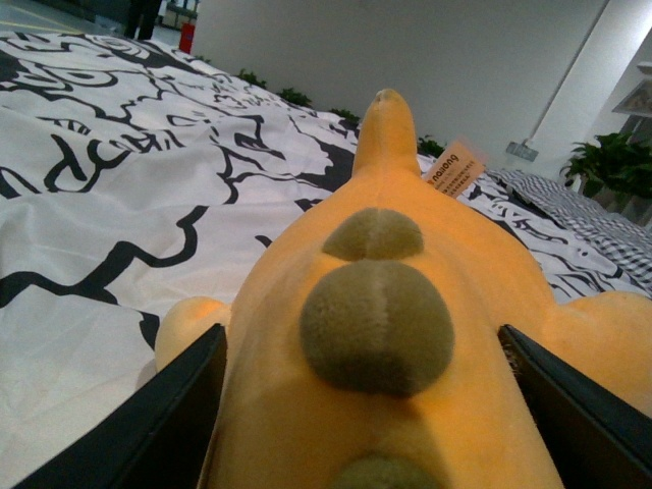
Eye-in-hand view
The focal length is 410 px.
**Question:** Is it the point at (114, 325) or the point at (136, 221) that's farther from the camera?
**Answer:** point at (136, 221)

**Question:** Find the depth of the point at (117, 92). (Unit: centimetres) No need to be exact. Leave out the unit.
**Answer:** 57

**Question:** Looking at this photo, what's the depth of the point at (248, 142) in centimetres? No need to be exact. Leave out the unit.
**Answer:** 58

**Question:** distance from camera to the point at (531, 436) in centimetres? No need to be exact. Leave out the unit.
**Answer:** 7

